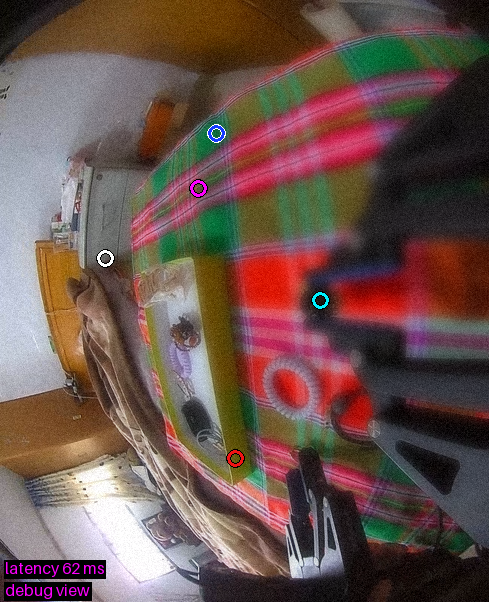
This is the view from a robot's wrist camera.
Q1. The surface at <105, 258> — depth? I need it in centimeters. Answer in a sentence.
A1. From the look of it, the surface at <105, 258> is 78.4 cm from the camera.

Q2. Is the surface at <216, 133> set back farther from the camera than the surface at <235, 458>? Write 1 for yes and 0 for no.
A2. 0

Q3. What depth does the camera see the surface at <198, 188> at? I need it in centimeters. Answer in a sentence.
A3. Measured from the camera, the surface at <198, 188> is 22.0 cm away.

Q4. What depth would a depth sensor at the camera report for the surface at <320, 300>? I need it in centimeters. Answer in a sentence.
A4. From the lens, the surface at <320, 300> is about 11.4 cm away.

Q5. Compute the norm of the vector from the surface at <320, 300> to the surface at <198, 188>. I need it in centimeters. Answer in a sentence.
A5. Taking depth into account, the surface at <320, 300> and the surface at <198, 188> are 18.4 cm apart.

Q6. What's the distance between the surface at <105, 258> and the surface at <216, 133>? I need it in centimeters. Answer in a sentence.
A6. The straight-line distance between the surface at <105, 258> and the surface at <216, 133> is 81.2 cm.

